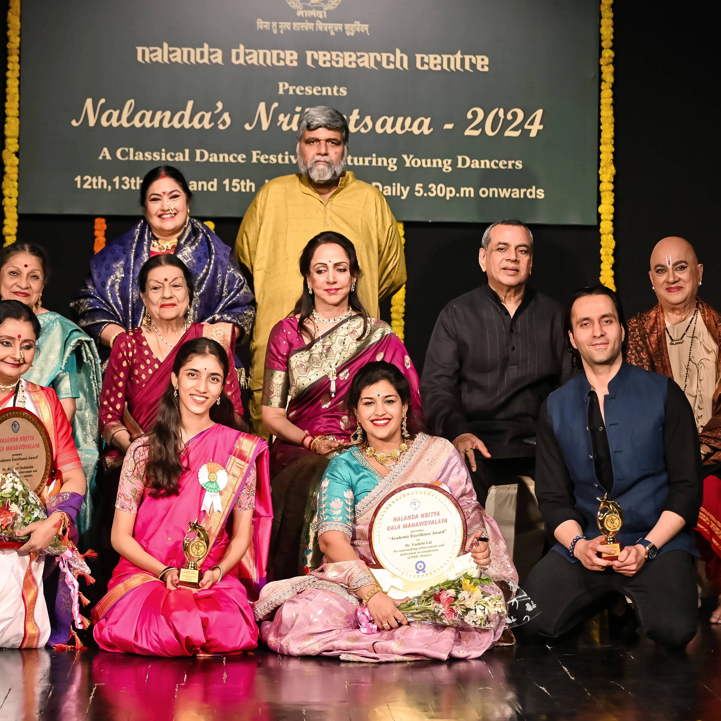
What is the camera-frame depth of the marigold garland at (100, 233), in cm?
575.0
